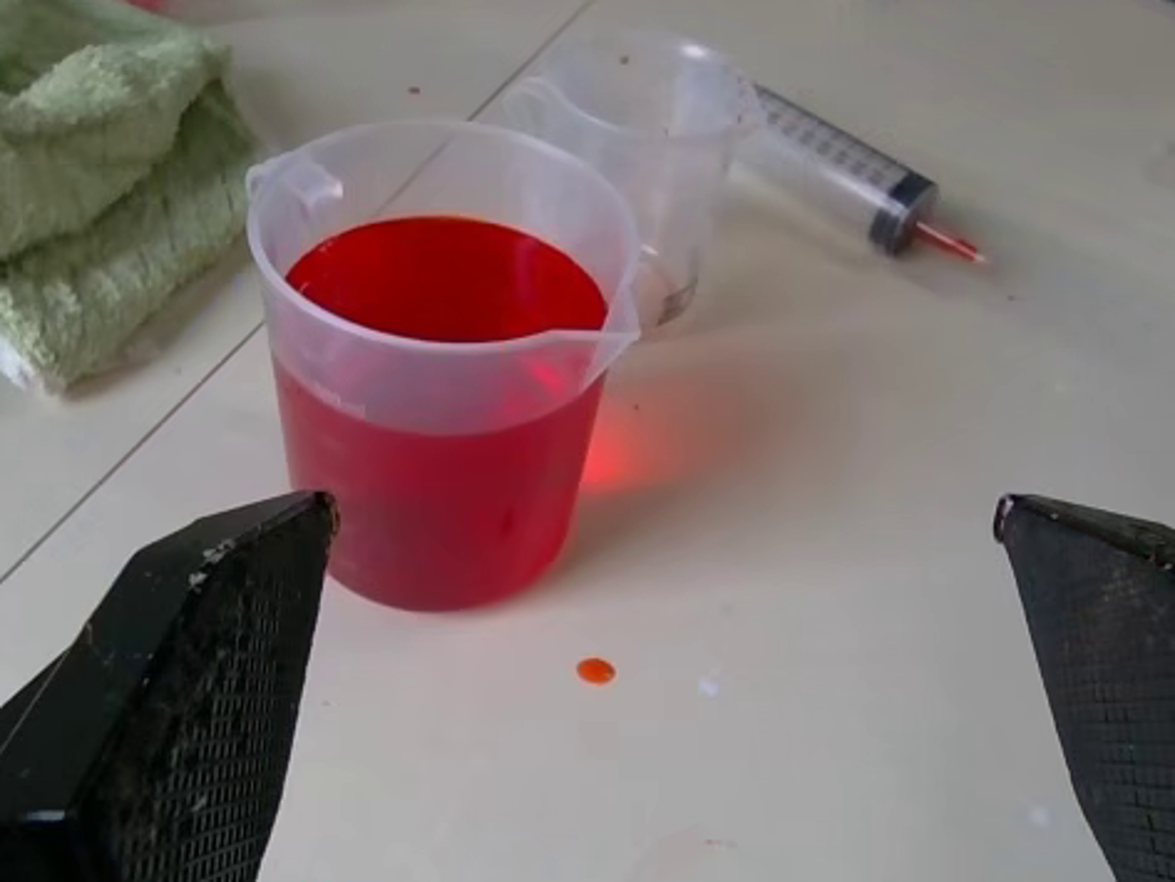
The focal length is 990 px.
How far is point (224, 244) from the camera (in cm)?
37.0
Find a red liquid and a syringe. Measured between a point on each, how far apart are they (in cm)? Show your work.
Red liquid: pixel (455, 518), depth: about 25.3 cm
Syringe: pixel (808, 155), depth: about 43.9 cm
Gap across the image: about 20.2 cm
Depth gap = 43.9 - 25.3 = 18.6 cm
Total distance = sqrt(gap across the image^2 + depth gap^2) = sqrt(20.2^2 + 18.6^2) = 27.5 cm
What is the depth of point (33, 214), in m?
0.316
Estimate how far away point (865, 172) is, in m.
0.429
